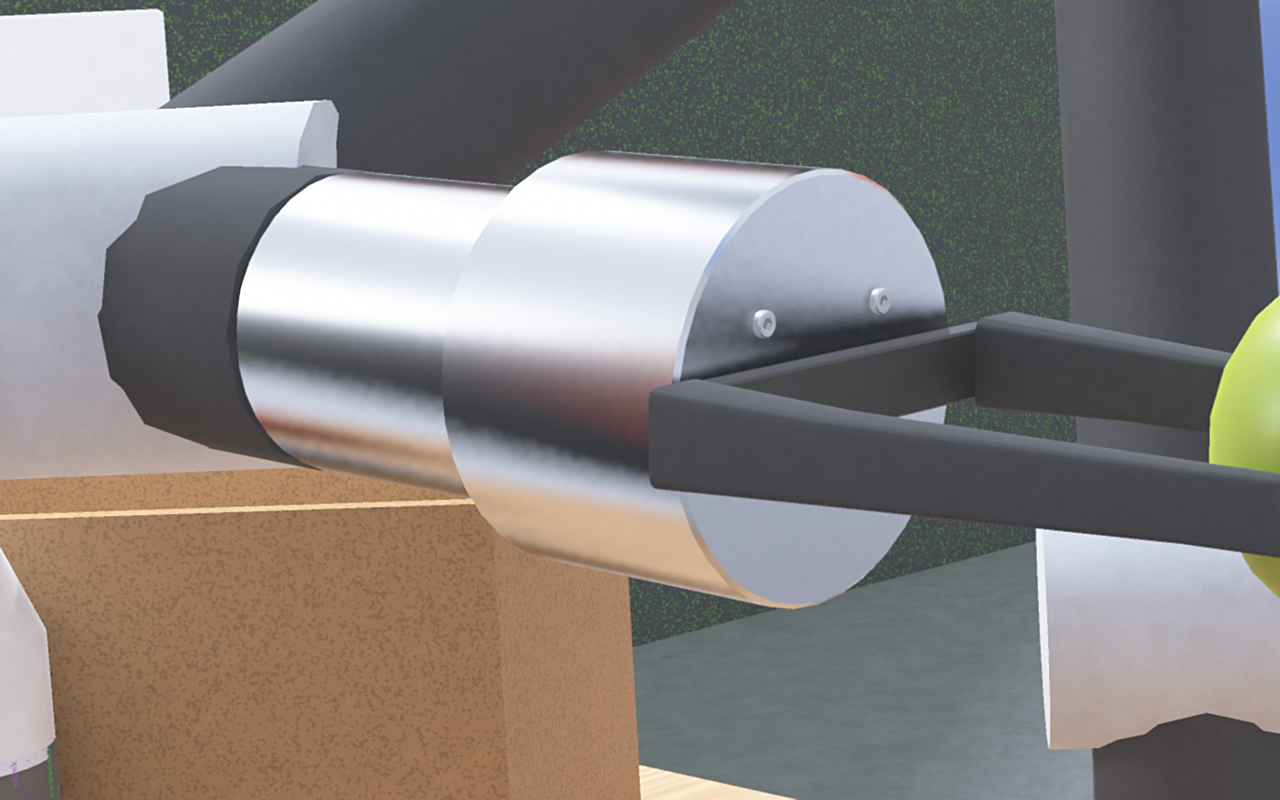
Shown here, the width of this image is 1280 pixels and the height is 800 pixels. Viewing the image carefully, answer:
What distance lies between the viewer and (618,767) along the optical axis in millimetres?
1216

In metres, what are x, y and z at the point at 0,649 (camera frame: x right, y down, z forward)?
(-0.207, 0.081, 0.928)

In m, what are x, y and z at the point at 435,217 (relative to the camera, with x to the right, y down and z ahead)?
(-0.041, -0.036, 0.569)

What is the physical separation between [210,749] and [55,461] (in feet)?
1.152

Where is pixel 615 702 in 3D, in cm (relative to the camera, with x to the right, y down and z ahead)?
(-1.0, 12.8, 121.4)

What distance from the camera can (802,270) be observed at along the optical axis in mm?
522

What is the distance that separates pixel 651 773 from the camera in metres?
1.452

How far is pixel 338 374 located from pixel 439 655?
1.336 ft

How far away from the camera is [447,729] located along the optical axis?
3.189 feet

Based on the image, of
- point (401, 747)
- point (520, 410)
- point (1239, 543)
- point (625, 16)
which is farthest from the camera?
point (401, 747)

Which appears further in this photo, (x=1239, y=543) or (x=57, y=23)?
(x=57, y=23)

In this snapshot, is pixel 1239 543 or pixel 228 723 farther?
pixel 228 723

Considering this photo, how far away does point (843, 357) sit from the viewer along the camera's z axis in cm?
52.5

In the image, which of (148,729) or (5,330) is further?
(148,729)

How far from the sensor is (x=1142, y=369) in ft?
1.735

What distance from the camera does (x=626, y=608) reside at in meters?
1.256

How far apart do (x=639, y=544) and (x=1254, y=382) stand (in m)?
0.131

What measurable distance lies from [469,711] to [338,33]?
34.3cm

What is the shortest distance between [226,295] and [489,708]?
39.7 centimetres

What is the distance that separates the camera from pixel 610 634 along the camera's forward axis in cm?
120.8

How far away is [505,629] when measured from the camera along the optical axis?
0.977 meters

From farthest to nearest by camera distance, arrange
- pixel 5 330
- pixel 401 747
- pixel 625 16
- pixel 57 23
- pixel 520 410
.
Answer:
pixel 57 23 → pixel 401 747 → pixel 625 16 → pixel 5 330 → pixel 520 410

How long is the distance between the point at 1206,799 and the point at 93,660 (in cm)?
38.1
